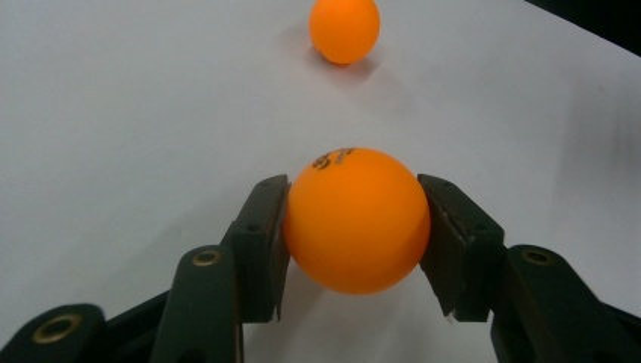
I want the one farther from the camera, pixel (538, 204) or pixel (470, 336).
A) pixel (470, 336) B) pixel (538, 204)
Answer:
B)
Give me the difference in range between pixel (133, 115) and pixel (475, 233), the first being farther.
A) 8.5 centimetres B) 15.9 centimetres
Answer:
A)
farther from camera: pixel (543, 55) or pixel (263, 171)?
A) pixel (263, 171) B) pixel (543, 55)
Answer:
B)
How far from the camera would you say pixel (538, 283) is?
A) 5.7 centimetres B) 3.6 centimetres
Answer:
A)
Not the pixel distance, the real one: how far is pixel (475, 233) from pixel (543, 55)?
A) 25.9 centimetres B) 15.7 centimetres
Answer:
A)
